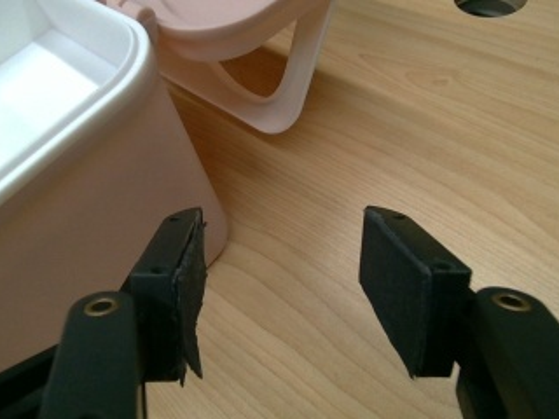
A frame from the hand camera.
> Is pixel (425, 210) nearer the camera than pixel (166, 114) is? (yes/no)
no
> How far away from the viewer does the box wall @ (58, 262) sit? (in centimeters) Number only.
12.9
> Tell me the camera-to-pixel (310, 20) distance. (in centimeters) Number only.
18.4
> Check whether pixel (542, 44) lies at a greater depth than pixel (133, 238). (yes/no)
yes
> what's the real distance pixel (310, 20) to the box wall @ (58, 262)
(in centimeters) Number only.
15.5
